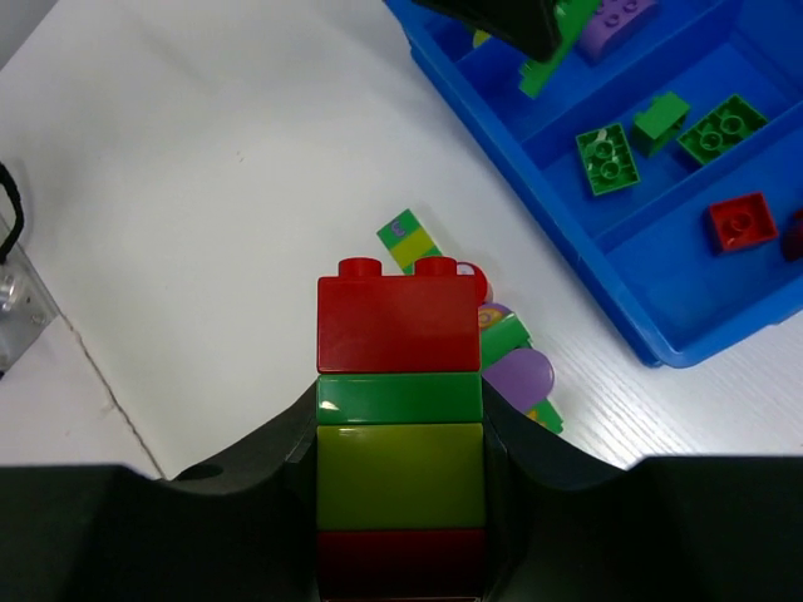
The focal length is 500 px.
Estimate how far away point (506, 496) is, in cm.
7.5
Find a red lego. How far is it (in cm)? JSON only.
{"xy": [380, 322], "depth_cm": 9.5}
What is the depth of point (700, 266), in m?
0.336
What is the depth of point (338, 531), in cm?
8.9
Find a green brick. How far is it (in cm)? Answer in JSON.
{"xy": [389, 477], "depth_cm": 9.0}
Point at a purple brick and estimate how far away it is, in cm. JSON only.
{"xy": [617, 19], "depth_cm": 35.7}
